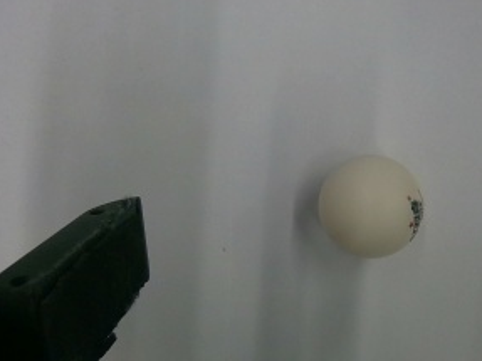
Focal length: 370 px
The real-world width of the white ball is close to 3.7 cm.
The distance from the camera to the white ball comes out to 12.8 cm.
